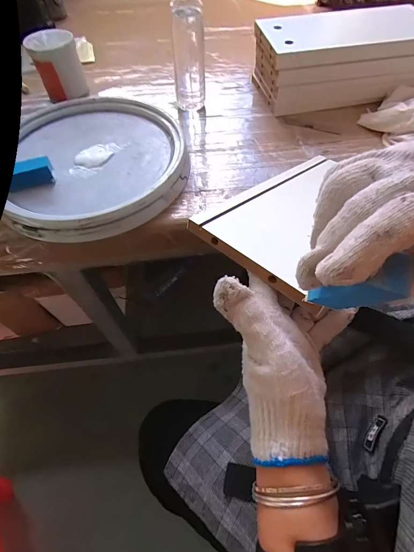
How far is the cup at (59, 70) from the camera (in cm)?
57.2
